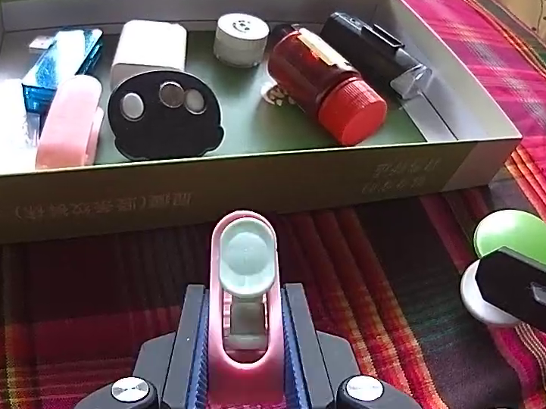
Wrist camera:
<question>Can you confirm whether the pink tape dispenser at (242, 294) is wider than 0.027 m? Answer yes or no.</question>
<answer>no</answer>
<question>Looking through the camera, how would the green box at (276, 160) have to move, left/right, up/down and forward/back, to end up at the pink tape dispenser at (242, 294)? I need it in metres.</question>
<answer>0.012 m left; 0.033 m down; 0.047 m back</answer>
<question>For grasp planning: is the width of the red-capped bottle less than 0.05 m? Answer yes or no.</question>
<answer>yes</answer>
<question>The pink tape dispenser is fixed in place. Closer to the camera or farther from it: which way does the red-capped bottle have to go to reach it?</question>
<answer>closer</answer>
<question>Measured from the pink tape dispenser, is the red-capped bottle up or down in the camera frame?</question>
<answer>up</answer>
